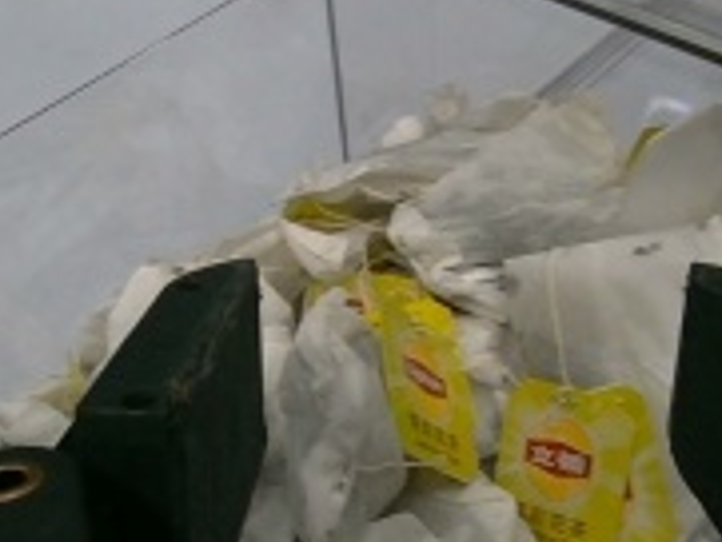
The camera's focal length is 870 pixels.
From where this photo was taken, how far away is pixel (420, 388)? Report lengths in m.
Answer:
0.160 meters
Which is farther out, pixel (636, 5) or pixel (452, 205)?
Answer:
Pixel (452, 205)
Tell me how far it is between pixel (420, 388) and pixel (492, 173). Report lengths in m.
Answer:
0.061 meters
What is the direct line distance between pixel (680, 145) and pixel (97, 492)? Report lengths in m.
Answer:
0.131 meters
Report the point-to-point distance between pixel (556, 1) and pixel (452, 205). Report lengths in m.
Answer:
0.050 meters
How far from the camera would you say pixel (492, 173) is? Report lengths in m.
Answer:
0.198 meters
Tell me how far into the scene pixel (680, 145) sits, measured from the camera. Report lengths in m.
Answer:
0.165 meters
Depth estimate for pixel (556, 1), please. Report lengths in m.
Answer:
0.164 meters
